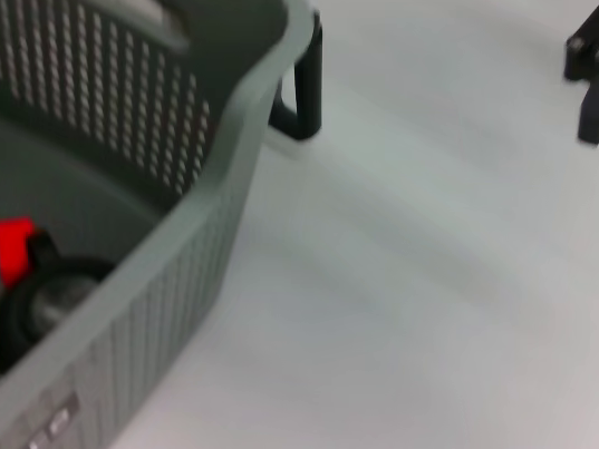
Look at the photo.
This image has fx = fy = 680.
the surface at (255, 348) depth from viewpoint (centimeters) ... 37.9
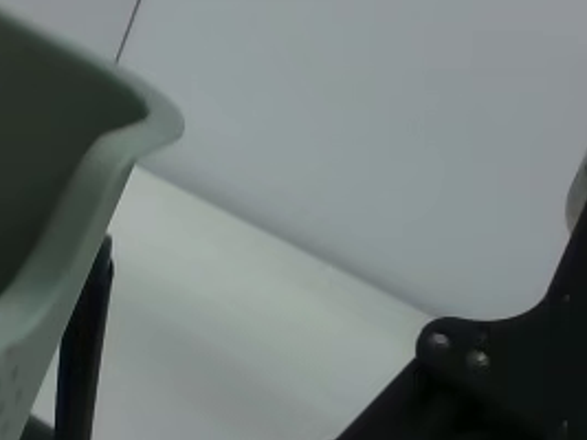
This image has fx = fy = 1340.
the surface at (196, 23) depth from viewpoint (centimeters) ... 94.1
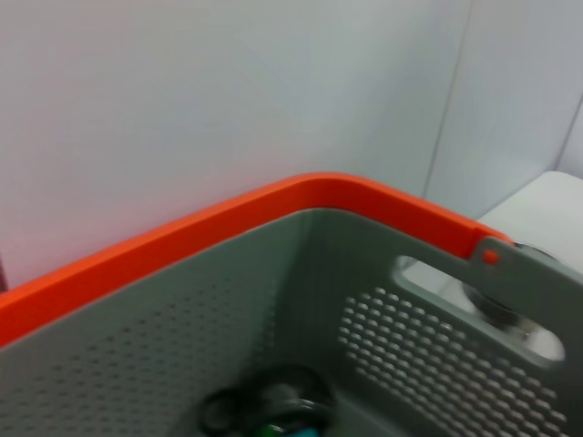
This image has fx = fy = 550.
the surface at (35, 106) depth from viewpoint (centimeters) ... 23.9
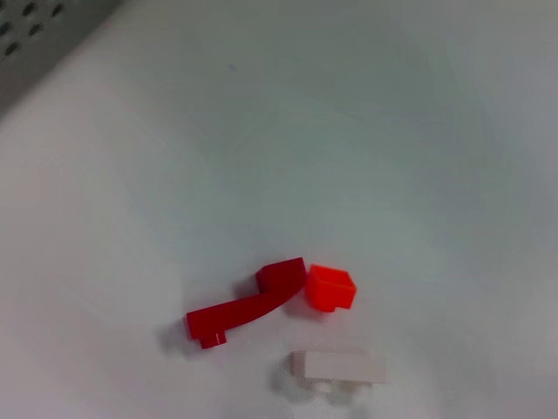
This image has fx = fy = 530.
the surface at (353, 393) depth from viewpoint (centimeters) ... 19.9
